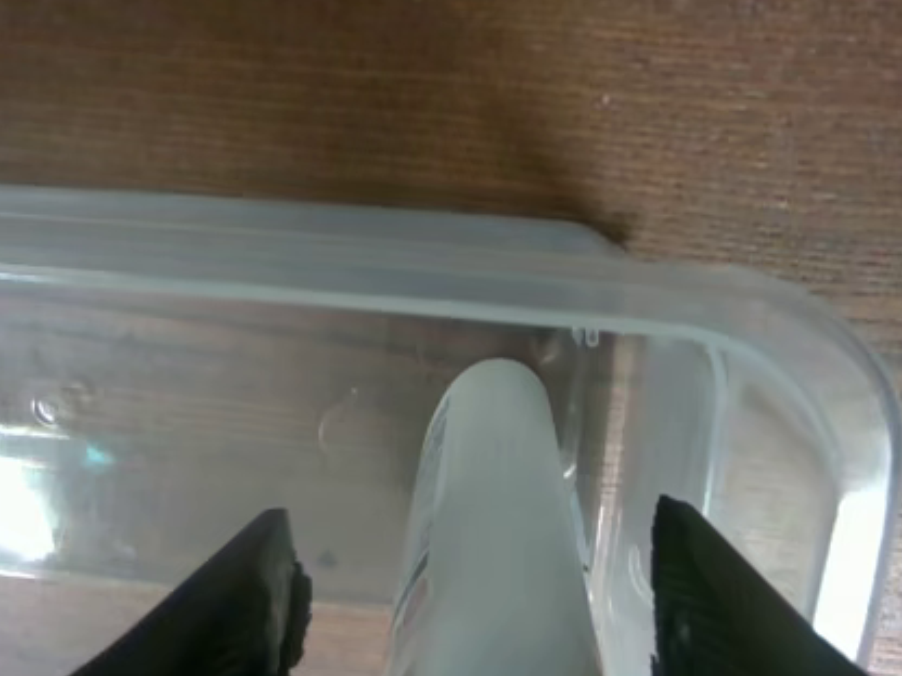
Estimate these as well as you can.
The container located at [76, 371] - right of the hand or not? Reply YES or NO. NO
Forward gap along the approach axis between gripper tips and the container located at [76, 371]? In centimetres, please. Around 9.0 centimetres forward.
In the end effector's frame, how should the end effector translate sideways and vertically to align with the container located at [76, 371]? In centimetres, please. Shift 10.0 centimetres left and 2.7 centimetres down.
